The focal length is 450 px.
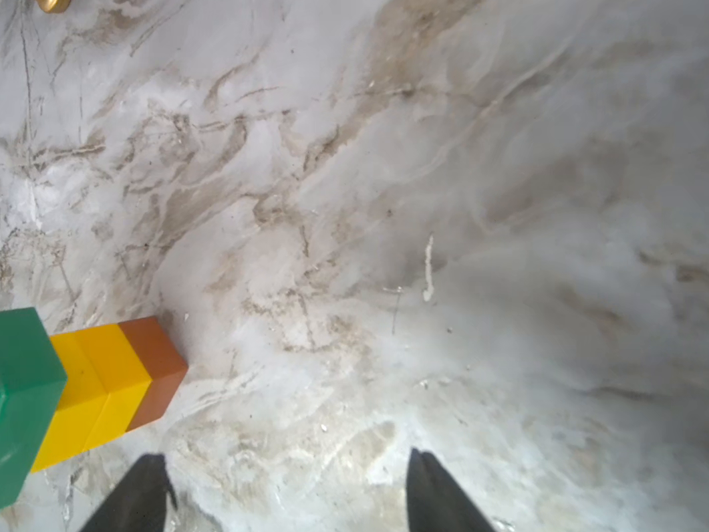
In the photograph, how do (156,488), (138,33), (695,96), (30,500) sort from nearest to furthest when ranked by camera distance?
1. (156,488)
2. (695,96)
3. (138,33)
4. (30,500)

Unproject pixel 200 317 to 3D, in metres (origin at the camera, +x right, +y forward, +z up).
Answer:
(-0.067, 0.188, -0.020)

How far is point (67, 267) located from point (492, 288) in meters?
0.226

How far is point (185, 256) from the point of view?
19.1cm

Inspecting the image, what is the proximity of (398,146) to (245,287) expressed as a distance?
79 millimetres

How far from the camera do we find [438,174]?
138mm

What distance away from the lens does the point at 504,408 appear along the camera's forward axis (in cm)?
13.5

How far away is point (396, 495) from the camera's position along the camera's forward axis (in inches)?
5.96

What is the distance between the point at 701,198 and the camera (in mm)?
112

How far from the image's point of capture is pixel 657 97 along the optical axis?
0.114 meters

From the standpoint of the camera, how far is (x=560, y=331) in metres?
0.127

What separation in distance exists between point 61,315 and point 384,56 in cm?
22.3

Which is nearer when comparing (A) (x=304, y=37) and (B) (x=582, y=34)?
(B) (x=582, y=34)

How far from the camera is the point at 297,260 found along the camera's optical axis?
0.163 m

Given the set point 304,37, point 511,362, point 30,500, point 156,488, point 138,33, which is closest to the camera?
point 156,488

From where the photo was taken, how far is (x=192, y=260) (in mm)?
189

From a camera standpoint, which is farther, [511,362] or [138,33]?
[138,33]

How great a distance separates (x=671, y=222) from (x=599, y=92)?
0.109 feet

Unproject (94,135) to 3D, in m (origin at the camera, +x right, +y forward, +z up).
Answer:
(-0.140, 0.218, 0.065)

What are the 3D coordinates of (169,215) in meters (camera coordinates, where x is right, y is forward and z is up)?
(-0.085, 0.194, 0.022)

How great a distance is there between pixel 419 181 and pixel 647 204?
55 millimetres

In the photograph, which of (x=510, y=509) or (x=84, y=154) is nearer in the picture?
(x=510, y=509)
